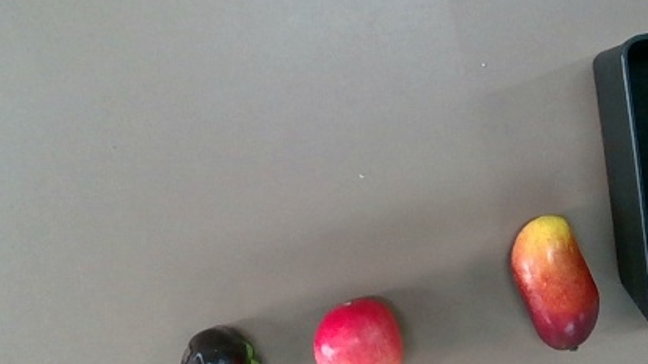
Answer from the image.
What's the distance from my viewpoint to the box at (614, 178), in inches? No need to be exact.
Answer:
21 inches.
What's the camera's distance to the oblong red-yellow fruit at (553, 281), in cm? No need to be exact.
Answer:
51 centimeters.
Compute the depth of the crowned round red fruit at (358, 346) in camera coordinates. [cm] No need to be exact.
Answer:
50 centimeters.
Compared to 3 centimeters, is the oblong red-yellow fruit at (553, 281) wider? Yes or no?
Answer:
Yes.
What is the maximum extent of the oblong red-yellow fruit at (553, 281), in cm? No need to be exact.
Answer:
11 centimeters.
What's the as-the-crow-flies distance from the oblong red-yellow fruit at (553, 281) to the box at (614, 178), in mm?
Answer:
104 millimeters.
